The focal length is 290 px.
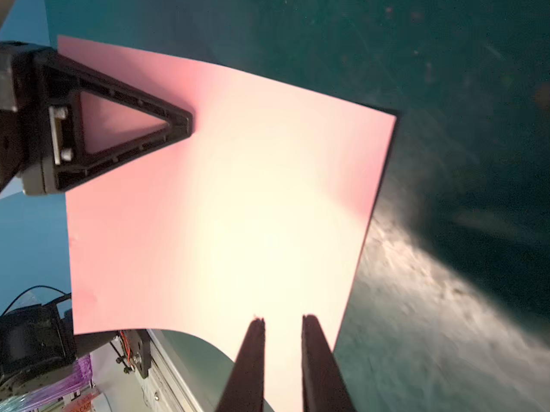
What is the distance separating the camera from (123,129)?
15.9cm

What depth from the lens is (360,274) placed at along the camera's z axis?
13.3 cm

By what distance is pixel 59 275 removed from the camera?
0.685 meters

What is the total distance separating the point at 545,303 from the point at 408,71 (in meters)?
0.078

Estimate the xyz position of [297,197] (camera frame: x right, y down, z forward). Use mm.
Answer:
(11, -5, 148)

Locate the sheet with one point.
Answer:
(239, 198)

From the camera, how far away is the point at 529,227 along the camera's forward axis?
86 mm

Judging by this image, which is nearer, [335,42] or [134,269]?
[335,42]

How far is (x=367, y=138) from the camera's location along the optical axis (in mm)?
113

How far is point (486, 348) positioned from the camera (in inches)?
4.10

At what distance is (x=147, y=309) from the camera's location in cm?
24.3

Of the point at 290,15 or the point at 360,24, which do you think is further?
the point at 290,15

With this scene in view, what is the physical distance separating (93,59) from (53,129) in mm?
42

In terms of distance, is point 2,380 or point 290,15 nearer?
point 290,15

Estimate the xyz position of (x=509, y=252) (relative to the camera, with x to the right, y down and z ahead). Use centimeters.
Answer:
(7.2, 1.3, 9.1)

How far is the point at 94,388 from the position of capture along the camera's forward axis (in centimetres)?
72.9

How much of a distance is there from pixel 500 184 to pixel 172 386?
38.8 cm

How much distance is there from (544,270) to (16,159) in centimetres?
19.9
